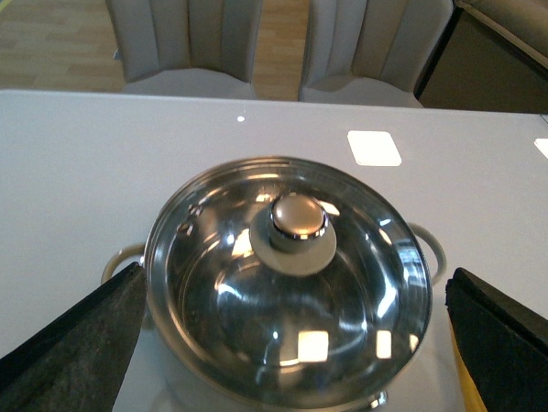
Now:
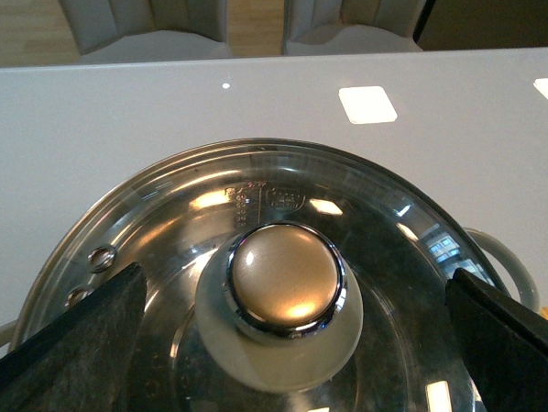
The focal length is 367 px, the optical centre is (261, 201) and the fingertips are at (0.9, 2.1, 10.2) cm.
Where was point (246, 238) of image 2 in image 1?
[277, 199]
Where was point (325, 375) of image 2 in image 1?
[314, 268]
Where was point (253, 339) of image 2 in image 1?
[278, 247]
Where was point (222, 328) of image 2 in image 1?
[263, 243]
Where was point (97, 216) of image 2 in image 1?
[187, 190]
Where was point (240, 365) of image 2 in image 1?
[272, 260]
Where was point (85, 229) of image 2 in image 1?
[181, 196]
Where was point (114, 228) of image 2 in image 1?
[198, 198]
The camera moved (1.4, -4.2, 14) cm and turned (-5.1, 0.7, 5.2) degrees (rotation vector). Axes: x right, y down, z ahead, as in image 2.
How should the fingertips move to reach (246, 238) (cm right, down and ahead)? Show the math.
Match in image 1: (277, 199)
Lens distortion: small
Corrected for the turn = (277, 199) rotated by (5.1, -0.7, -5.2) degrees = (271, 165)
Disparity in y = 165 - 238 = -73 px
Pixels from centre = 165 - 201 = -36 px
Depth = (focal length * move down - pixels from centre * move ahead) / disparity = (367 * (-4.2) - (-36) * 14) / (-73) = (-1541.4 - (-504)) / (-73) = -1037.4 / (-73) = 14.2 cm
Right of the camera = (x - centre x) * depth / focal length = (246 - 261) * 14.2 / 367 = -0.6 cm
Down from the camera = (y - centre y) * depth / focal length = (238 - 201) * 14.2 / 367 = 1.4 cm
Offset = (right, down, depth) - fingertips = (-0.6, 1.4, 14.2) - (0.9, 2.1, 10.2) = (-1.5, -0.7, 4.0) cm
Between the fingers? no
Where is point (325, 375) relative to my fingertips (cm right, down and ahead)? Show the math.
Match in image 1: (314, 268)
Lens distortion: small
Corrected for the turn = (314, 268) rotated by (5.1, -0.7, -5.2) degrees = (313, 230)
Disparity in y = 230 - 375 = -145 px
Pixels from centre = 230 - 201 = 29 px
Depth = (focal length * move down - pixels from centre * move ahead) / disparity = (367 * (-4.2) - 29 * 14) / (-145) = (-1541.4 - 406) / (-145) = -1947.4 / (-145) = 13.4 cm
Right of the camera = (x - centre x) * depth / focal length = (325 - 261) * 13.4 / 367 = 2.3 cm
Down from the camera = (y - centre y) * depth / focal length = (375 - 201) * 13.4 / 367 = 6.4 cm
Offset = (right, down, depth) - fingertips = (2.3, 6.4, 13.4) - (0.9, 2.1, 10.2) = (1.4, 4.3, 3.2) cm
Between the fingers? no
